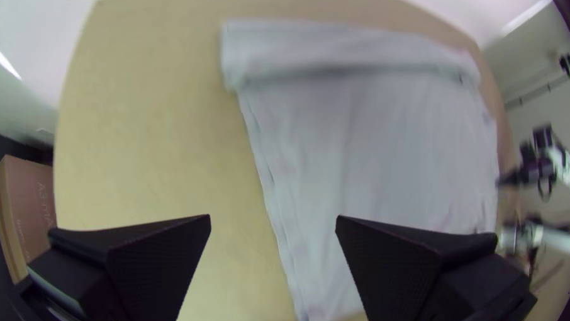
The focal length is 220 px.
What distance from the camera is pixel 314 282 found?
227 millimetres

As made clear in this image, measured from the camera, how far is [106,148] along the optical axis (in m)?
0.20

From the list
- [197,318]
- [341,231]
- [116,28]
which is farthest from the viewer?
[116,28]

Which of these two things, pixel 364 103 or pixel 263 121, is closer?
pixel 263 121

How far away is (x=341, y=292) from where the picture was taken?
0.23 meters

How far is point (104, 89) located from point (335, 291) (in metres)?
0.41

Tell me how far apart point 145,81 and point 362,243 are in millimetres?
289

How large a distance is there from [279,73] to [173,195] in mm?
196

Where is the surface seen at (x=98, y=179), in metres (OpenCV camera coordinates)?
(-0.224, 0.022, 0.190)

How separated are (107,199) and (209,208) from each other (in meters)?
0.13

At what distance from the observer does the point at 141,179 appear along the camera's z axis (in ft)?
0.67

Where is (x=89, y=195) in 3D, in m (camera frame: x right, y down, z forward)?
(-0.238, 0.042, 0.183)

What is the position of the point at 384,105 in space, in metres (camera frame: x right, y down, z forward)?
(0.150, -0.083, 0.298)

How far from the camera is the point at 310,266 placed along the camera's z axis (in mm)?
230

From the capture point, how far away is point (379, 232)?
71 mm

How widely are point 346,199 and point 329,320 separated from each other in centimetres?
16.3

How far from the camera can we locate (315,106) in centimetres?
26.9

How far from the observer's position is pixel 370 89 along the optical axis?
0.977ft

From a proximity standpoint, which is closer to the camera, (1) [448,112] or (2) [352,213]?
(2) [352,213]

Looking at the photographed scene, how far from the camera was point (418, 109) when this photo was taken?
318 mm

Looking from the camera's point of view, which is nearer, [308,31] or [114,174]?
[114,174]

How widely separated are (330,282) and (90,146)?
13.69 inches

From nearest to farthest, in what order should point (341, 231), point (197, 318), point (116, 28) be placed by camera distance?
point (341, 231) < point (197, 318) < point (116, 28)
